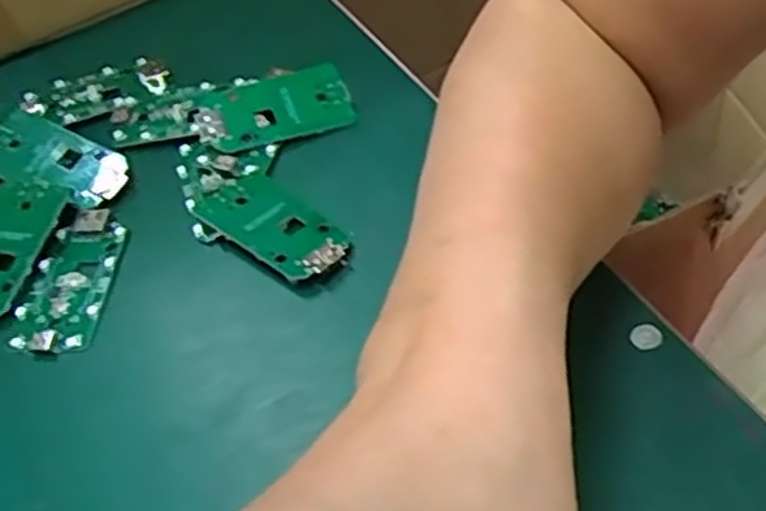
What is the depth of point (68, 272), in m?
0.31
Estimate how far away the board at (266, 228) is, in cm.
31.9
